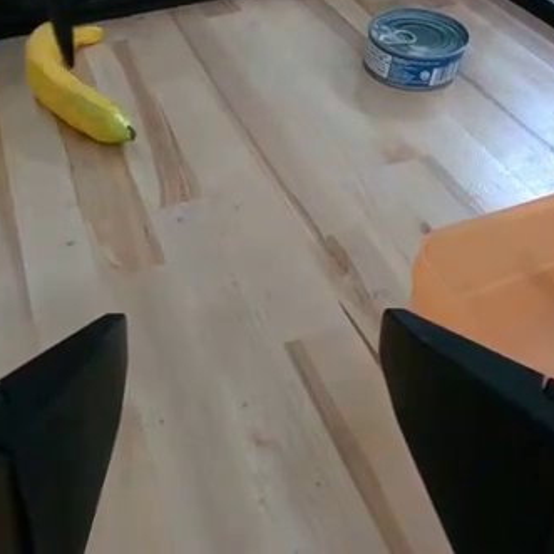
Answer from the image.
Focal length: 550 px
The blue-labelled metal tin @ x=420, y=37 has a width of 7.9 centimeters.
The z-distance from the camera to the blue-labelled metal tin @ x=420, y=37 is 46.9 centimeters.
